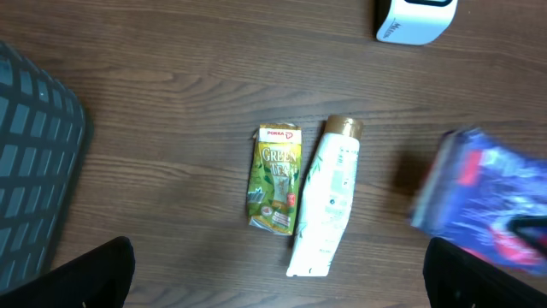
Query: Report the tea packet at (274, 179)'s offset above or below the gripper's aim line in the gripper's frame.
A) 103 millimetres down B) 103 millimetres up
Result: A
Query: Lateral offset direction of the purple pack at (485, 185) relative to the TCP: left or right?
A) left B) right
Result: B
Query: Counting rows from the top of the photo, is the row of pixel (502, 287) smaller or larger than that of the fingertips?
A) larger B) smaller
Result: A
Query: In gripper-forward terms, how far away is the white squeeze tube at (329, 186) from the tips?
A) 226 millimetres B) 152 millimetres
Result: A
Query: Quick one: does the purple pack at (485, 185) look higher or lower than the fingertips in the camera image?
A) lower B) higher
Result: B
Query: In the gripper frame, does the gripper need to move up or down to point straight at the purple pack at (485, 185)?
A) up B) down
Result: B
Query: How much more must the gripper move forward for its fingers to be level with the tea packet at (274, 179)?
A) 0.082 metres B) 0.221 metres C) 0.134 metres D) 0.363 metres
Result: B
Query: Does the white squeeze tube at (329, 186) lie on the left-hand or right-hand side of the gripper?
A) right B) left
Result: A
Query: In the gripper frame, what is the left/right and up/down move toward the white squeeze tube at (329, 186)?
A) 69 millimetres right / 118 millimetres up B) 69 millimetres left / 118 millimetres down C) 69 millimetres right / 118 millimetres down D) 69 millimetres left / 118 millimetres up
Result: C
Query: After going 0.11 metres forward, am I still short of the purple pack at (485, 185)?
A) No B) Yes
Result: B
